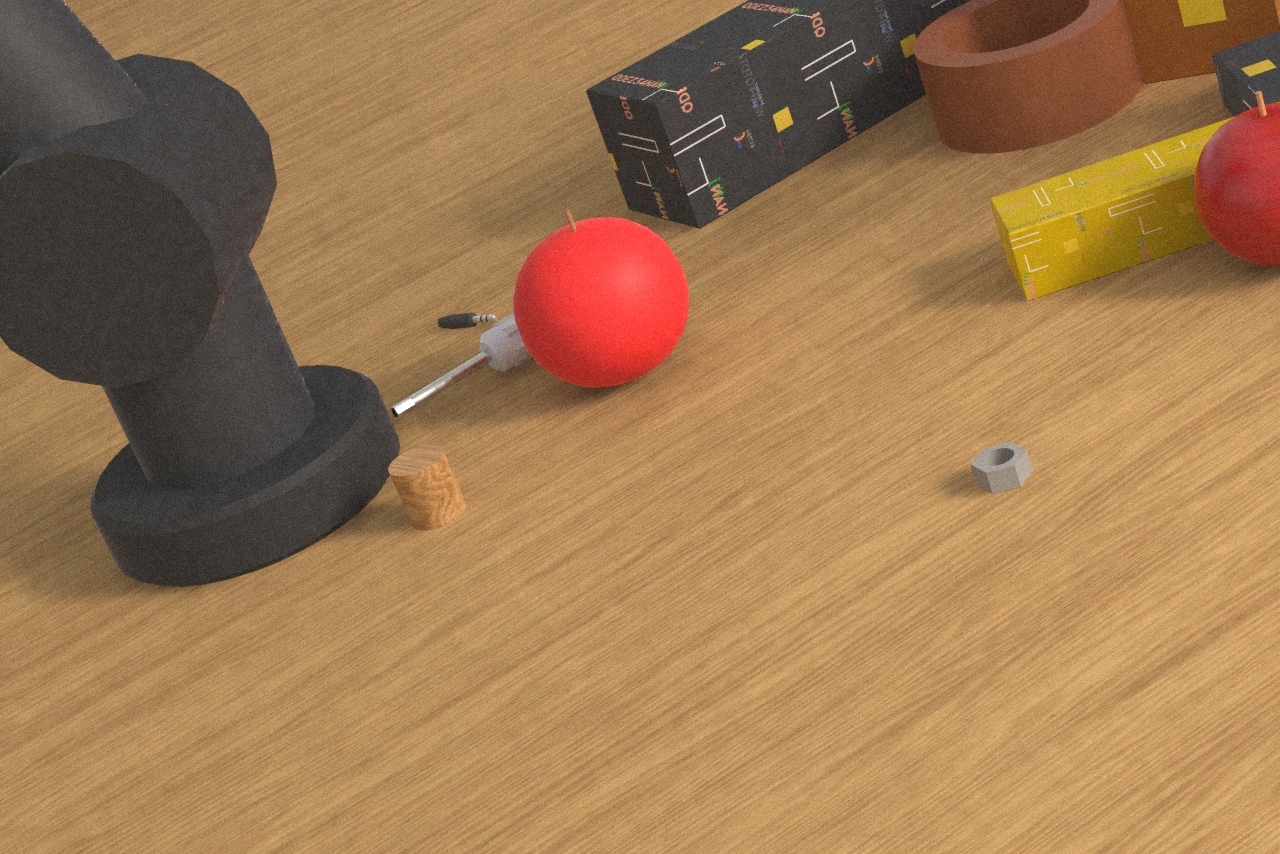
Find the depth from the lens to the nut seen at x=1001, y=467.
Looks like 93.9 centimeters.
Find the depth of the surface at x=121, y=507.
Looks like 111.6 centimeters.
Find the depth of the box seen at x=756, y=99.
Looks like 127.3 centimeters.
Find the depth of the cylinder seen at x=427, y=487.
Looks like 106.5 centimeters.
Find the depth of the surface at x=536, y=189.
Looks like 140.5 centimeters.
